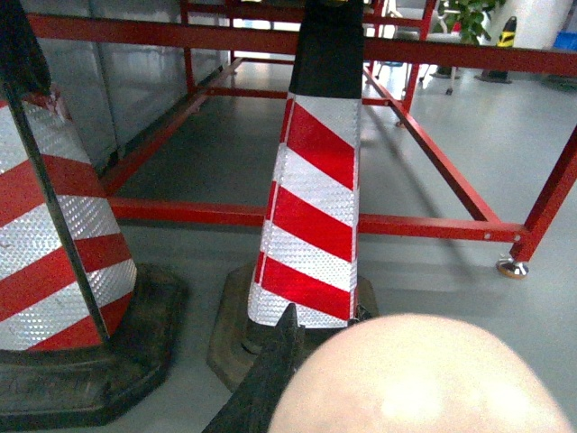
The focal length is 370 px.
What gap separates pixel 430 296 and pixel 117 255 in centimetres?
72.9

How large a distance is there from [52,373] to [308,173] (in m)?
0.53

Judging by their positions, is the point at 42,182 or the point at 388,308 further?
the point at 388,308

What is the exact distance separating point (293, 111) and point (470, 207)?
2.551 ft

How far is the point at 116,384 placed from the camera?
0.60 metres

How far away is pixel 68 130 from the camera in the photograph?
0.55 meters

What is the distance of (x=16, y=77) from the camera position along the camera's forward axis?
0.45m

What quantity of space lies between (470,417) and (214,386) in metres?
0.68

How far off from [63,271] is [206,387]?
320 mm

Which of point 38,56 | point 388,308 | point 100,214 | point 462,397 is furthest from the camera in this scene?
point 388,308

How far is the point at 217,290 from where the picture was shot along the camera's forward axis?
0.89 metres

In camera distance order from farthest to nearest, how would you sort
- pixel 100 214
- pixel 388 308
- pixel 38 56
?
pixel 388 308 → pixel 100 214 → pixel 38 56

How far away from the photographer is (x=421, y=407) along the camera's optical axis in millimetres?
72

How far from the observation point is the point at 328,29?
481 mm

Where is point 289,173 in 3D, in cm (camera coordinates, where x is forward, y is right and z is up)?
(55.4, -0.9, 8.2)

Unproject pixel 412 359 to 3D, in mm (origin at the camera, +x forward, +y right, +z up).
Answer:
(80, 25, -29)

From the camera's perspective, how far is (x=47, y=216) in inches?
20.07

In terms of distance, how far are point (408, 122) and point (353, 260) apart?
4.317 ft

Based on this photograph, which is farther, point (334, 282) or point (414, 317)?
point (334, 282)

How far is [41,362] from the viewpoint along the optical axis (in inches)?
23.49

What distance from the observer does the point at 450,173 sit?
1231mm

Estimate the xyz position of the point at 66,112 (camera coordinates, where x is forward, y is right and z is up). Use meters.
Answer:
(0.544, -0.344, 0.174)

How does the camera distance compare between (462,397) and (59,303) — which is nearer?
(462,397)
